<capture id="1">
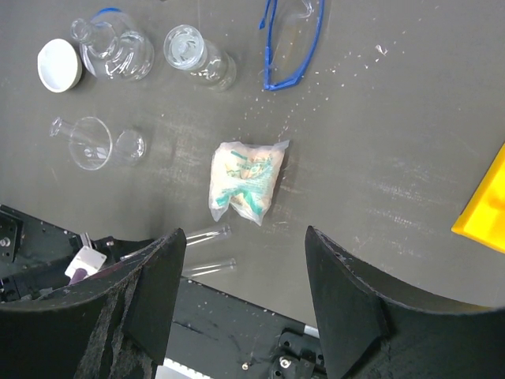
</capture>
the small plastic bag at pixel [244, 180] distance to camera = 32.3 cm.
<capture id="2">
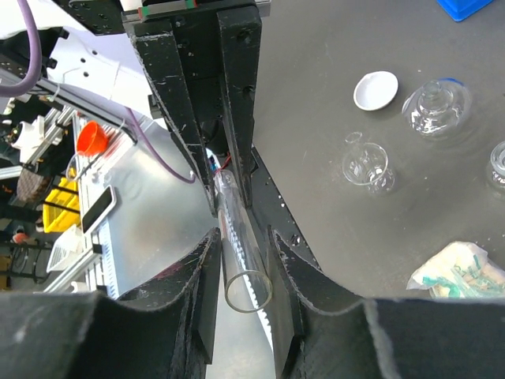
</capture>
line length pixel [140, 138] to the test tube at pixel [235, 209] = 78.3 cm.
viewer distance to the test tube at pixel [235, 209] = 17.1 cm.
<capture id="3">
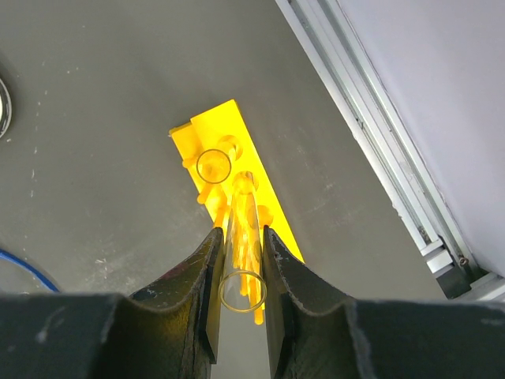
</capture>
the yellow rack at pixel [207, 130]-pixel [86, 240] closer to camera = The yellow rack at pixel [207, 130].
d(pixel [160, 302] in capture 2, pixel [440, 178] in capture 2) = 43.2 cm.
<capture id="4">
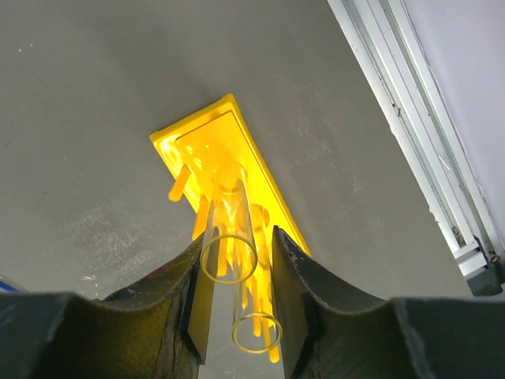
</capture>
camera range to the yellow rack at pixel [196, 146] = 25.1 cm.
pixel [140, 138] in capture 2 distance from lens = 87.2 cm.
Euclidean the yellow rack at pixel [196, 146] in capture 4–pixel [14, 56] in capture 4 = 15.6 cm.
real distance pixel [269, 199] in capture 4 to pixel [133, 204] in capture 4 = 12.7 cm.
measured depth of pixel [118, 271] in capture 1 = 9.1 cm.
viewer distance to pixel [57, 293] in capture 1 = 7.5 cm.
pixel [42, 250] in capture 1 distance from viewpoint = 45.4 cm.
